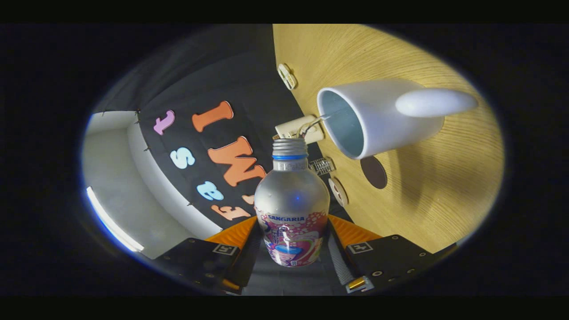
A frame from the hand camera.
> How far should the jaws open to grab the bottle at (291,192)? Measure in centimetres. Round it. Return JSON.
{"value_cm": 6}
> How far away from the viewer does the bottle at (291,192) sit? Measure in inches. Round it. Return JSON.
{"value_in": 4}
